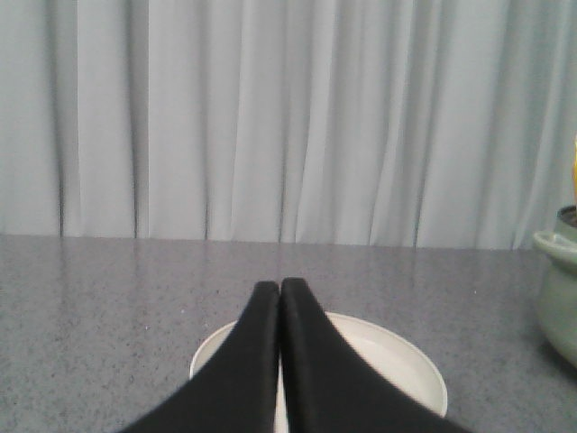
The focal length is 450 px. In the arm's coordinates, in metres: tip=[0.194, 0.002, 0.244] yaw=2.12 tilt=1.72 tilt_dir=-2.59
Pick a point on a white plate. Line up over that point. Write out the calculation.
White plate: at (389, 354)
Spot straight below the gripper: below the picture
Gap right in the picture ≈ 0.115 m
Gap up in the picture ≈ 0.246 m
Picture right, in the arm's axes = (cos(yaw), sin(yaw)) = (cos(2.12), sin(2.12)) = (-0.522, 0.853)
Picture up, in the arm's axes = (-sin(yaw), cos(yaw)) = (-0.853, -0.522)
Move = gap right · picture right + gap up · picture up = 0.115 · (-0.522, 0.853) + 0.246 · (-0.853, -0.522) = (-0.270, -0.030) m
Target = tip + move = (0.194, 0.002) + (-0.270, -0.030) = (-0.076, -0.028) m
Distance to move = √((-0.270)² + (-0.030)²) = 0.272 m
Lined up before the move (within 0.02 m)? 0.272 ≥ 0.02, so no
